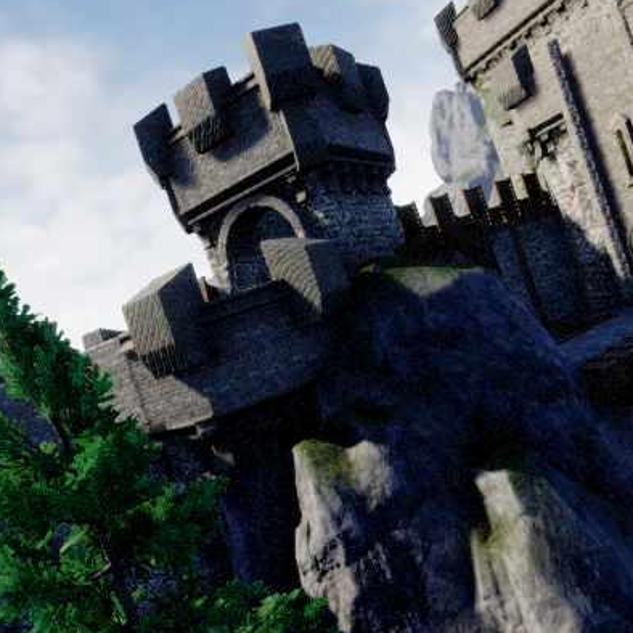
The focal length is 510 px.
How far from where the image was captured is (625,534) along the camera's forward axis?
1008 centimetres

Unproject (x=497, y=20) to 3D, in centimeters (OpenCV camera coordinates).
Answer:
(952, -1561, 2675)

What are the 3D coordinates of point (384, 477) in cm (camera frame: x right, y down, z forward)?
(139, 326, 1040)

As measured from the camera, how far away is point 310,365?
12.3 m

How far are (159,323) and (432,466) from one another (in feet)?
21.4

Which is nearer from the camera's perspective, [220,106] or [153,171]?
[220,106]

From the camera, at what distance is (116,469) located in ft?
21.0

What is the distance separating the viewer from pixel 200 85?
14.7 meters

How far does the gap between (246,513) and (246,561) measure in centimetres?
100

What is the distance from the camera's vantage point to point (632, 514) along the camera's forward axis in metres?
10.9

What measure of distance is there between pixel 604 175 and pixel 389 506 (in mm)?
17571

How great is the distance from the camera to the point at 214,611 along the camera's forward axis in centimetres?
654

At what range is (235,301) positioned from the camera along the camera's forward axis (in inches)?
474

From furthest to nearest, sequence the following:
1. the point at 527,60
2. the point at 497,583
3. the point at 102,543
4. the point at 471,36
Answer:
the point at 471,36
the point at 527,60
the point at 497,583
the point at 102,543

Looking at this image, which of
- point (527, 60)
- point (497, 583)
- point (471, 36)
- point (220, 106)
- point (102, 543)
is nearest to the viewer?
point (102, 543)

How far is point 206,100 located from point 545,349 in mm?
11584

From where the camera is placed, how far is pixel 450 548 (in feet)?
32.2

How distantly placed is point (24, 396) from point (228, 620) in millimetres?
3912

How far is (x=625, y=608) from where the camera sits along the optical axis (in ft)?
28.8

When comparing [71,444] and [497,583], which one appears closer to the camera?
[71,444]

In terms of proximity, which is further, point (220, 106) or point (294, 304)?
point (220, 106)

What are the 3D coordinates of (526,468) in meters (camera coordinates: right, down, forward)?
(4.10, 2.96, 9.96)

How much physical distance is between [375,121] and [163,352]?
1140 cm
